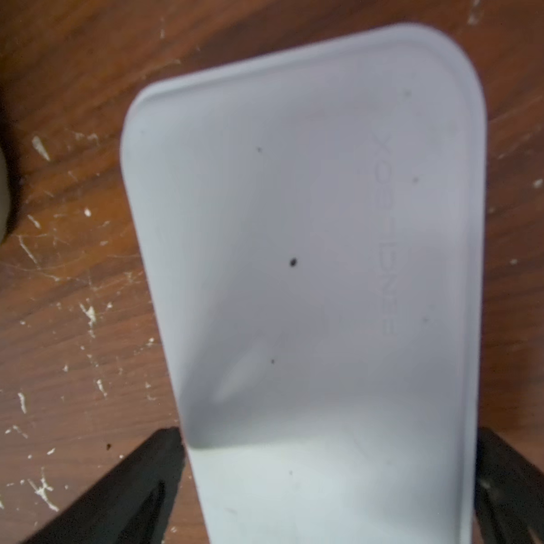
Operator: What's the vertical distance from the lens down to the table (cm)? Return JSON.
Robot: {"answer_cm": 9.8}
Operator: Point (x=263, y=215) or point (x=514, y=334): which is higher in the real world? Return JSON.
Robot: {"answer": "point (x=263, y=215)"}
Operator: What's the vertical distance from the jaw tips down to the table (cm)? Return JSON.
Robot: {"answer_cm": 2.3}
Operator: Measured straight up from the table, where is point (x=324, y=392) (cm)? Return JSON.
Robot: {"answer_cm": 3.1}
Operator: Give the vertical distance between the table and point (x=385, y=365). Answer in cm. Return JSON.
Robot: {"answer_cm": 3.0}
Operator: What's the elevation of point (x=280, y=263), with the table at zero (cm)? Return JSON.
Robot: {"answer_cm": 3.0}
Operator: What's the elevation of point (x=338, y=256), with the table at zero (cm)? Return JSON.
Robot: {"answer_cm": 2.9}
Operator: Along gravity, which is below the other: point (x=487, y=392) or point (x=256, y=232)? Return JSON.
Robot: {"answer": "point (x=487, y=392)"}
